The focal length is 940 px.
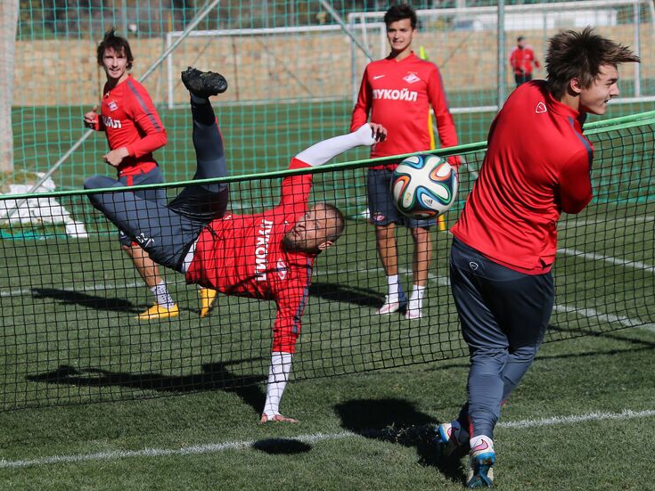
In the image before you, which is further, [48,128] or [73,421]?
[48,128]

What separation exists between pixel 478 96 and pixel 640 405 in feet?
75.5

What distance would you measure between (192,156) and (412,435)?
47.2 feet

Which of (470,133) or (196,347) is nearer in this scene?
(196,347)

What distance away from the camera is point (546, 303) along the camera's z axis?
168 inches

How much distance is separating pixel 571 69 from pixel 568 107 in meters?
0.16

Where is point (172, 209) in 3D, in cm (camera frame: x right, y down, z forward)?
(-96, -22, 580)

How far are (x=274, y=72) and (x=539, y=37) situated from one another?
9.24 meters

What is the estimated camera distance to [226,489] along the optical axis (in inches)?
170

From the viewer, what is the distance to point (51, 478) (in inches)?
176

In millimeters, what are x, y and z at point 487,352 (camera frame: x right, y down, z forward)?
(737, 494, 4337)

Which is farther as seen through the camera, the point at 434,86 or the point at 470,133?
the point at 470,133

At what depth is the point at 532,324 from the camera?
4.29 metres

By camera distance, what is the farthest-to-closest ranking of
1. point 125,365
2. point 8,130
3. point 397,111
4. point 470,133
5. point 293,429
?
point 470,133
point 8,130
point 397,111
point 125,365
point 293,429

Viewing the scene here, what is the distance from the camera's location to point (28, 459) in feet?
15.6

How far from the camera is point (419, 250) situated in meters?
7.69

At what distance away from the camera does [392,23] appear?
7564 mm

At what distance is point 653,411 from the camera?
5.22 meters

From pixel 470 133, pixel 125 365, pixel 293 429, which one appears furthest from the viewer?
pixel 470 133

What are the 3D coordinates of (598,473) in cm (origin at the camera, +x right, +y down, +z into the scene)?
(127, 107, 441)

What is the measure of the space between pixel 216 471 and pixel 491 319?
151cm

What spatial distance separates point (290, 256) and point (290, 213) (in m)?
0.29

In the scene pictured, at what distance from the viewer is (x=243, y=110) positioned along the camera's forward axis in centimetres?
2436
